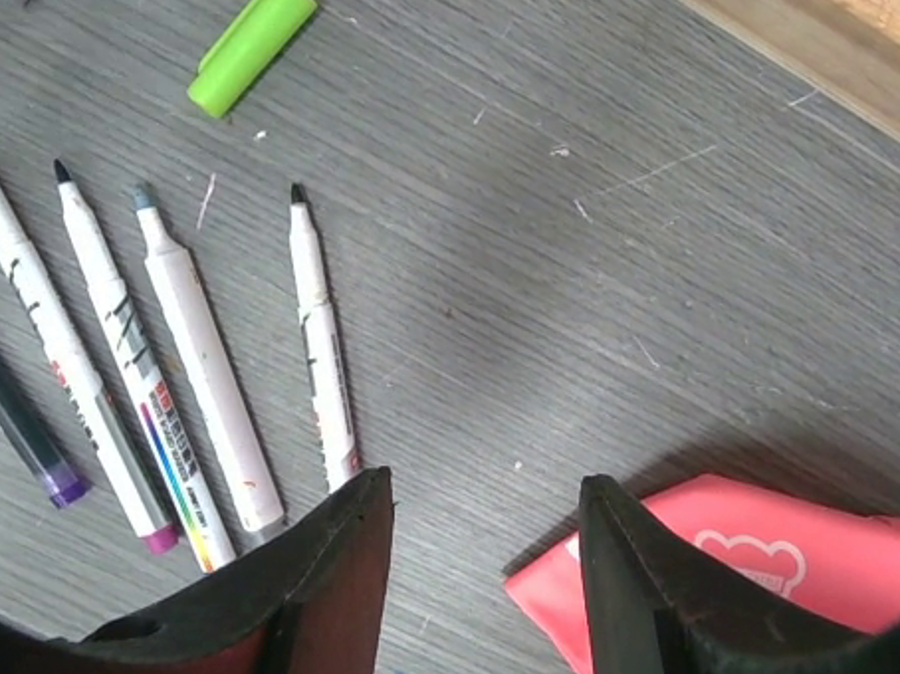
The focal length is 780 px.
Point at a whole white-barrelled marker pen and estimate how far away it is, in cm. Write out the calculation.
Pixel: (185, 308)
Opposite edges: (144, 195), (266, 528)
Apparent size = √((266 − 144)² + (528 − 195)²) = 355 px
Real size ≈ 10.3 cm
Depth = focal length × real size / apparent size = 780 × 10.3 / 355 = 22.6 cm
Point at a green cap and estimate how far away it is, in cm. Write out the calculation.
Pixel: (270, 20)
Opposite edges: (228, 29), (269, 64)
Apparent size = √((269 − 228)² + (64 − 29)²) = 54 px
Real size ≈ 1.4 cm
Depth = focal length × real size / apparent size = 780 × 1.4 / 54 = 20.2 cm
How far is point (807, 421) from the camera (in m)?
0.250
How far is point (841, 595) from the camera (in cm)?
20.4
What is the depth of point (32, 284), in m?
0.221
